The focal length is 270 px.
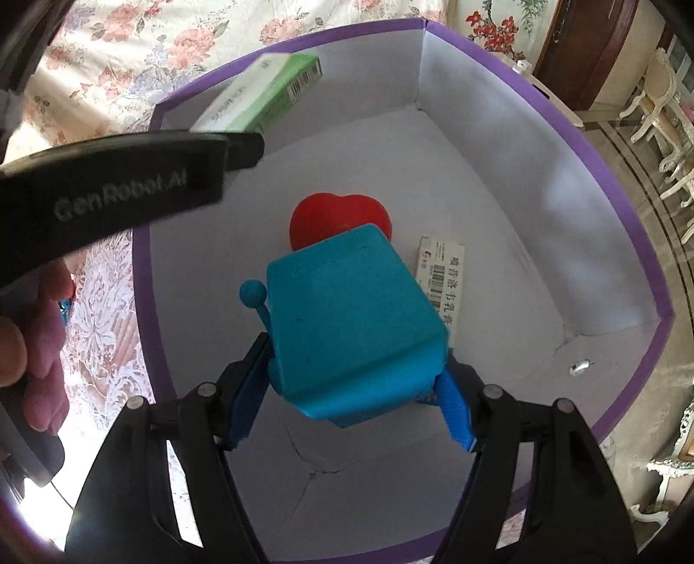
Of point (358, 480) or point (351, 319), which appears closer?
point (351, 319)

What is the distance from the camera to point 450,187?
0.22 metres

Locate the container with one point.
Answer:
[589,202]

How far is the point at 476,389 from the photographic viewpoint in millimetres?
74

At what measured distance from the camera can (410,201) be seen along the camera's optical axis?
21.5cm

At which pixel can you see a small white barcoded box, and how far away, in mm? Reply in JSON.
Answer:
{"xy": [442, 278], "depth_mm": 168}

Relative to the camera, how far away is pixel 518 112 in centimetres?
13.3

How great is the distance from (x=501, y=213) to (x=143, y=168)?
24.3 cm

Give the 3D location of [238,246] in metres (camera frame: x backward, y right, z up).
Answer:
(-0.212, -0.096, 0.020)

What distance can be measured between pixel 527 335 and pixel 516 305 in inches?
1.02

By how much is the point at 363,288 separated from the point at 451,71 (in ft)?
0.69

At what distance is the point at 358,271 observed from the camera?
0.10m

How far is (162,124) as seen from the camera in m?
0.14

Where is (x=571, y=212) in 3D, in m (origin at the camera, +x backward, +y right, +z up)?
(-0.129, 0.145, 0.038)

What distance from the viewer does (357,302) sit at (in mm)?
87

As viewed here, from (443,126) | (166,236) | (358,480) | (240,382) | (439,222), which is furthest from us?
(443,126)

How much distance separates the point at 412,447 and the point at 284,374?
138 mm

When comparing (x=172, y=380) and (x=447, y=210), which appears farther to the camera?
(x=447, y=210)

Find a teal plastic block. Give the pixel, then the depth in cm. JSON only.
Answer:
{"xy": [351, 317], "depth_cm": 8.3}

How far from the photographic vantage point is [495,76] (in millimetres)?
131

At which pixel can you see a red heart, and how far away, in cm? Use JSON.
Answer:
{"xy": [334, 215], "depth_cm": 16.8}
